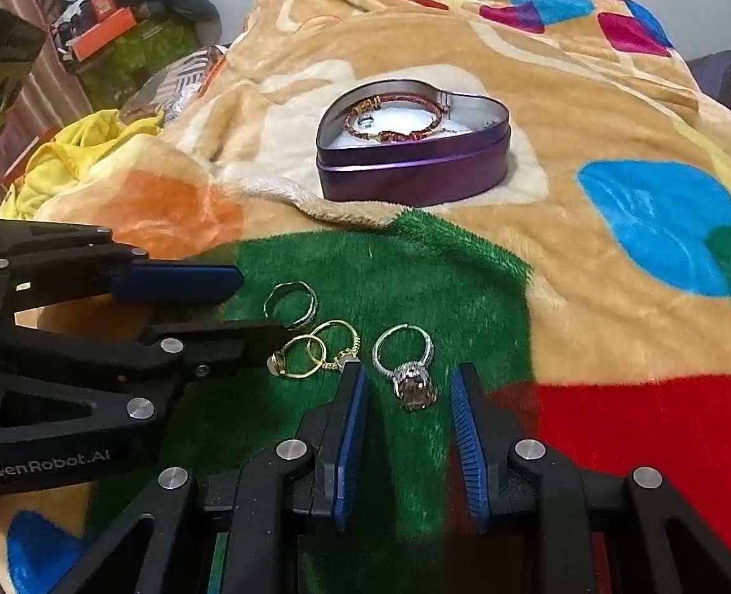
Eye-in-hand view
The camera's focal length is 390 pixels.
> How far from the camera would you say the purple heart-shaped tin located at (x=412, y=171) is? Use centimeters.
Roughly 16.6 centimetres from the viewpoint.
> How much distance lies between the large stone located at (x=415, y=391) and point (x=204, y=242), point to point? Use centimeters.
Straight line: 13.4 centimetres.
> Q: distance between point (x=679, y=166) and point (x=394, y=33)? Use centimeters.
Looks like 25.4 centimetres.
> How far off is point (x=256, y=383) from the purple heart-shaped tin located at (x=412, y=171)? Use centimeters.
Around 11.0 centimetres.
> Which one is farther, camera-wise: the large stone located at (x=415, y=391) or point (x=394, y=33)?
Point (x=394, y=33) is the more distant one.
